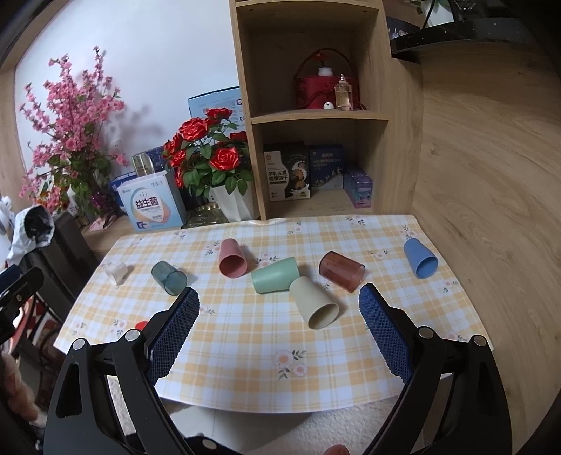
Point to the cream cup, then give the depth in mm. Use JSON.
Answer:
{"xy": [315, 302], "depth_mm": 385}

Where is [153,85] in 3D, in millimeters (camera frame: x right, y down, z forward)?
(-590, -705, 736)

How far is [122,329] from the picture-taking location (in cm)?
41.6

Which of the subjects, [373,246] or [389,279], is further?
[373,246]

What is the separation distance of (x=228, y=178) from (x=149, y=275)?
38.6 centimetres

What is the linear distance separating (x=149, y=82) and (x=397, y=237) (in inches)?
48.91

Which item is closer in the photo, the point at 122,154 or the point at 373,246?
the point at 373,246

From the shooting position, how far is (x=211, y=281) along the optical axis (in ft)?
1.793

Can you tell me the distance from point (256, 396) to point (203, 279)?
343mm

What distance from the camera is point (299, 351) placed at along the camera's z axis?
1.210 ft

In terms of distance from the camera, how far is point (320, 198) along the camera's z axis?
90.5 cm

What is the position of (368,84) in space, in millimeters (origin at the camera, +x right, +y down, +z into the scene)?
(320, -519, 578)

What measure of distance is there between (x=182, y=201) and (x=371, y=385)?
94.5 cm

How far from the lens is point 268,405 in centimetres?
28.2

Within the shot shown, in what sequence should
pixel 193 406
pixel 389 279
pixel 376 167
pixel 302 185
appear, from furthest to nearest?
pixel 302 185 > pixel 376 167 > pixel 389 279 > pixel 193 406

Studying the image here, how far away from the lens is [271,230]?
0.698 m

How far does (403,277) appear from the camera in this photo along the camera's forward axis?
47.7 cm

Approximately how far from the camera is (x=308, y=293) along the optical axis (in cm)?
41.1
